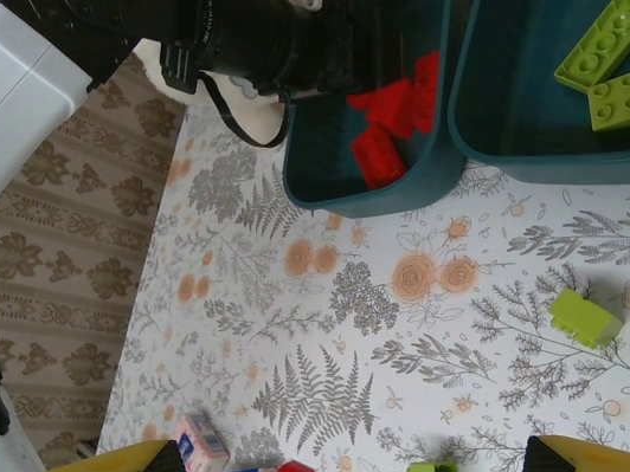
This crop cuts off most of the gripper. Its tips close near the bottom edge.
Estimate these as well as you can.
is it lined up with the dark teal plastic tub at x=323, y=178 within 2 centimeters or not
Reply YES or NO.
Answer:
NO
how far is the light green lego brick at x=625, y=20 off the gripper centerline, left or right? Give it in cm.
Answer:
18.5 centimeters right
I'm the arm. In my wrist camera, how far is the light green lego brick at x=625, y=20 above or below where I'm pointing? Give it in cm.
Answer:
10.2 centimeters up
Quick check: fingertips to the dark teal plastic tub at x=323, y=178, along the approach axis, how far? Give it in cm.
Answer:
38.1 centimeters
what's the forward distance to the light green lego brick at x=625, y=20 from the fingertips along the gripper's pointing direction
Give it in cm.
Answer:
27.9 centimeters
